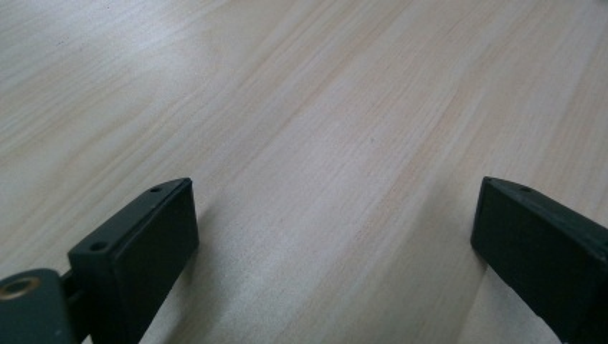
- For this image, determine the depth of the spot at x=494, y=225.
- Looks like 7.8cm.
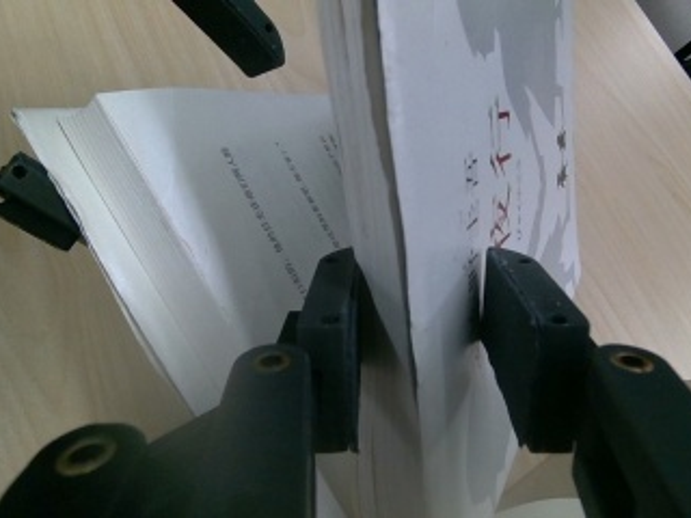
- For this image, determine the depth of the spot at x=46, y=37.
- Looks like 26.6cm.
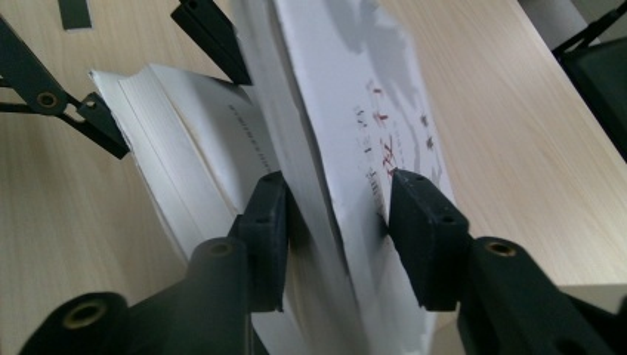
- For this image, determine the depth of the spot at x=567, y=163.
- Looks like 35.4cm.
